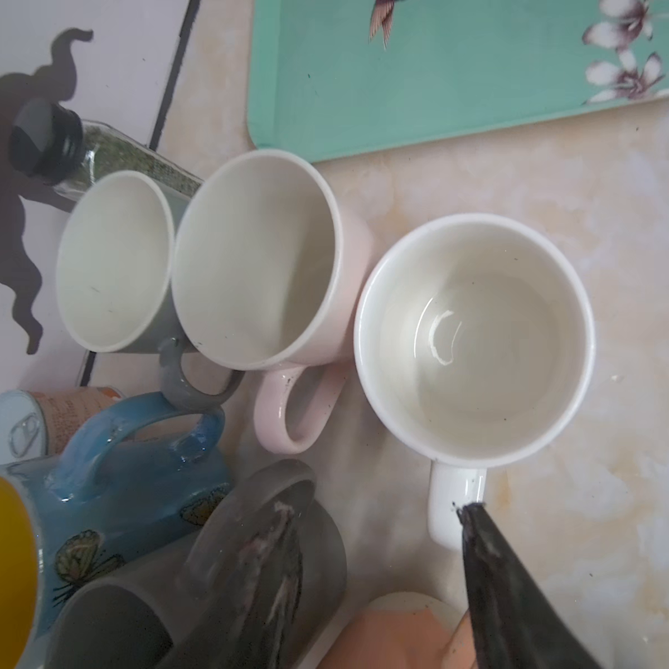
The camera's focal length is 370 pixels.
[request] Relative distance to fingertips: is the mint-green tray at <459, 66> or the pink mug at <274, 249> closer?
[reply] The pink mug.
